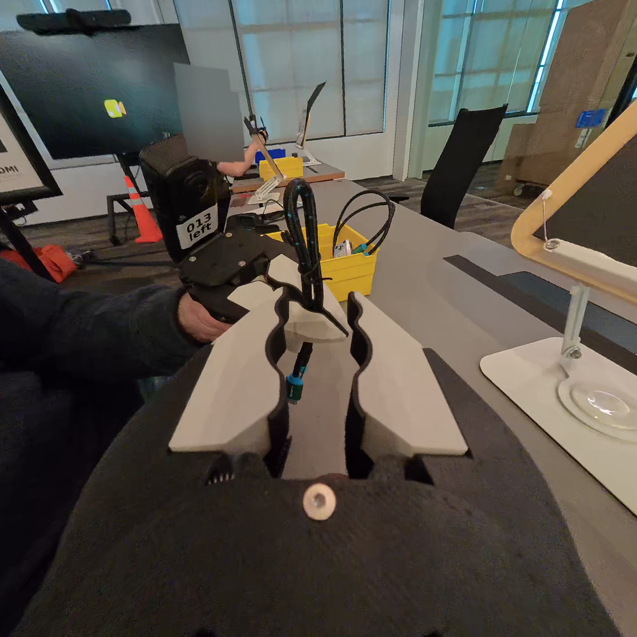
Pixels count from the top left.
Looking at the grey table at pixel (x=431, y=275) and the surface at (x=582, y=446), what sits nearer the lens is the surface at (x=582, y=446).
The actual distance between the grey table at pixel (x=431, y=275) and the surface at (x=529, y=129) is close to 399.8 cm.
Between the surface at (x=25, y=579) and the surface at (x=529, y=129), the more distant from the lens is the surface at (x=529, y=129).
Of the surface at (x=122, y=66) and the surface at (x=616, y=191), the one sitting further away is the surface at (x=122, y=66).
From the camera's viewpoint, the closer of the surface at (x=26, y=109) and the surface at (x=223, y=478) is the surface at (x=223, y=478).
